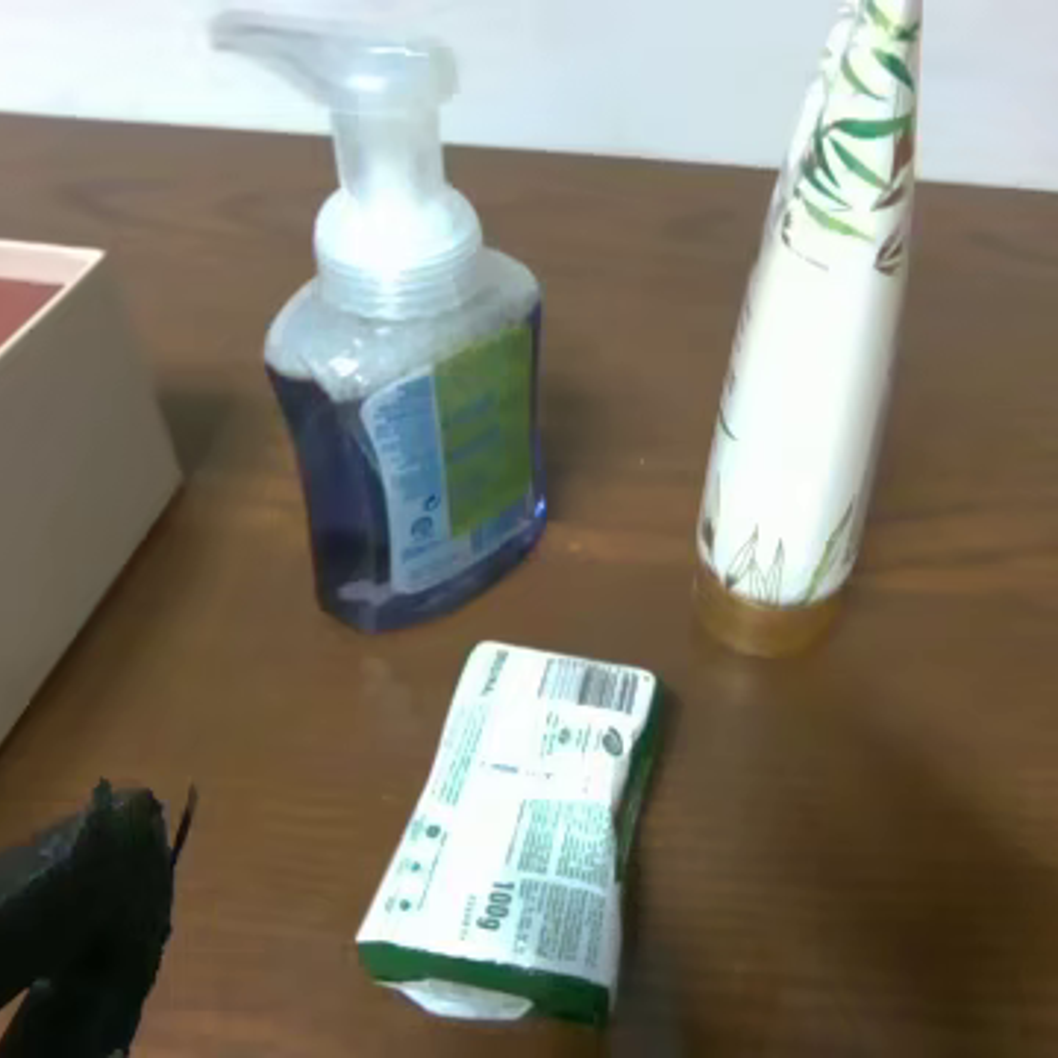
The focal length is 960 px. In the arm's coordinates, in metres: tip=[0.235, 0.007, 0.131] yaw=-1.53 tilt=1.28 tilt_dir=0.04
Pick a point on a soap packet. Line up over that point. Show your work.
Soap packet: pixel (486, 938)
Where the gripper would land: below the image
Offset right in the image: about -0.030 m
Offset up in the image: about 0.044 m
Image right, in the arm's axes = (cos(yaw), sin(yaw)) = (cos(-1.53), sin(-1.53)) = (0.041, -0.999)
Image up, in the arm's axes = (-sin(yaw), cos(yaw)) = (0.999, 0.041)
Move = offset right * image right + offset up * image up = -0.030 * (0.041, -0.999) + 0.044 * (0.999, 0.041) = (0.043, 0.032) m
New position = tip + move = (0.235, 0.007) + (0.043, 0.032) = (0.278, 0.039) m
Length of the move = sqrt(0.043^2 + 0.032^2) = 0.054 m
Lined up before moving (within 0.02 m)? 0.054 >= 0.02, so no
